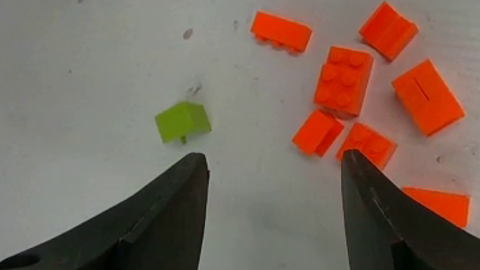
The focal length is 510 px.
direction to move the small orange lego at <388, 33> to reach the lime green brick at <180, 121>, left or right: left
The small orange lego at <388, 33> is the target; the vertical direction the small smooth orange brick at <322, 127> needs to travel in the image is up.
The lime green brick at <180, 121>, when compared with the small smooth orange brick at <322, 127> in the photo, sits on the left.
the on-screen vertical direction for getting the small orange lego at <388, 33> to the lime green brick at <180, 121> is down
